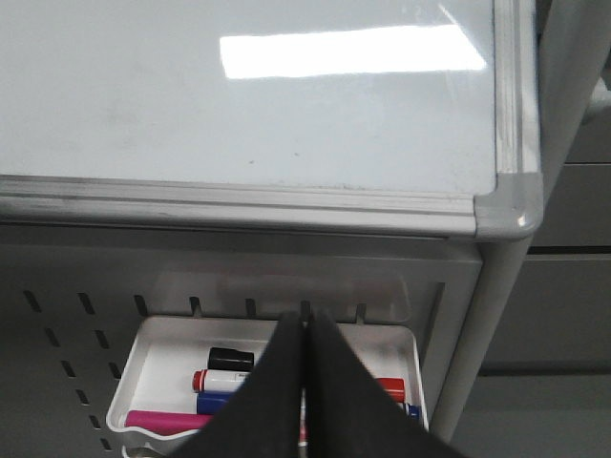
- Am I right that the spot at (433, 432) is closer to the camera than the spot at (36, 156), or not?
- no
- what is distance of the spot at (200, 180) to the camera
- approx. 232 mm
- camera to the spot at (159, 294) distance pls
- approx. 338 mm
- How much is the distance from the spot at (433, 432) to the spot at (36, 156)?
- approx. 375 mm
- Find the depth of the spot at (216, 117).
- approx. 239 mm
- Report the depth value at the spot at (162, 418).
- approx. 307 mm
- How far into the scene is the spot at (88, 146), counting from the camera?
- approx. 235 mm
